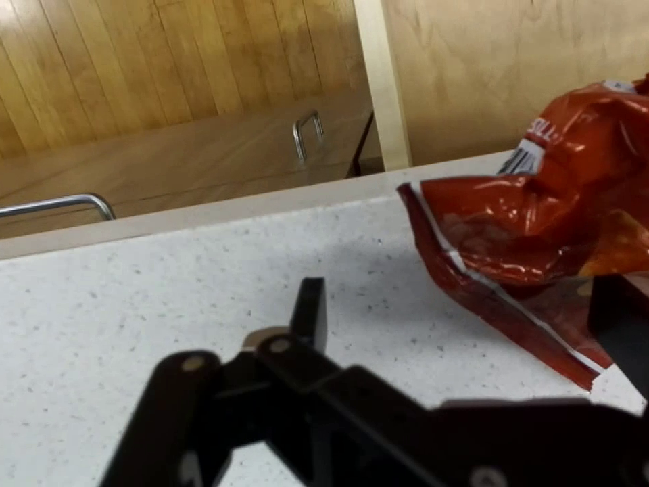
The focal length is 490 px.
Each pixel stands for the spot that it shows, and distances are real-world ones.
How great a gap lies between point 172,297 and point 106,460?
11.5 cm

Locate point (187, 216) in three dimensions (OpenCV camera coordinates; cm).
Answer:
(-6.2, -1.2, 23.2)

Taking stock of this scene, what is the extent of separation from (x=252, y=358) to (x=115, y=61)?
1.10m

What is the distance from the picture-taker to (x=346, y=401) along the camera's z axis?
8.8cm

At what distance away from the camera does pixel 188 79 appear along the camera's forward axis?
104.9cm

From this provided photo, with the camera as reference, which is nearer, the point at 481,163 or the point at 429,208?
the point at 429,208

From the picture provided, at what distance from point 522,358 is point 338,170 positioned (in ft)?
0.69

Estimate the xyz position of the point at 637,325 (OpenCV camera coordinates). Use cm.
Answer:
(8.2, 2.1, 12.4)

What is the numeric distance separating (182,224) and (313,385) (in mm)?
143

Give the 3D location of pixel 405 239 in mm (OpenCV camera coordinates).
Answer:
(33, -2, 200)

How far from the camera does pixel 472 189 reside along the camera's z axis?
0.13m

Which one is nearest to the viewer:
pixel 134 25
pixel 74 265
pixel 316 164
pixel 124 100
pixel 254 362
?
pixel 254 362

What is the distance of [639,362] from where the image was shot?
125 mm

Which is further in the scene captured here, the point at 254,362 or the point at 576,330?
the point at 576,330

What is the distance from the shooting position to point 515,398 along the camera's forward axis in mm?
223

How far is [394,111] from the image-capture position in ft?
0.79

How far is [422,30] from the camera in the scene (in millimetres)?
306

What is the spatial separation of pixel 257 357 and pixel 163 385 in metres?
0.02

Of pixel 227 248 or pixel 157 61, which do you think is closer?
pixel 227 248

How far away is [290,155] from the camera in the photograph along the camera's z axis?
465 millimetres

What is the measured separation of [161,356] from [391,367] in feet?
0.36

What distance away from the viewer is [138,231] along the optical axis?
0.23 meters

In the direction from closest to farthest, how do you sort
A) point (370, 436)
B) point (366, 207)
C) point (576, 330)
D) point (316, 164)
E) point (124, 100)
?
point (370, 436) → point (576, 330) → point (366, 207) → point (316, 164) → point (124, 100)
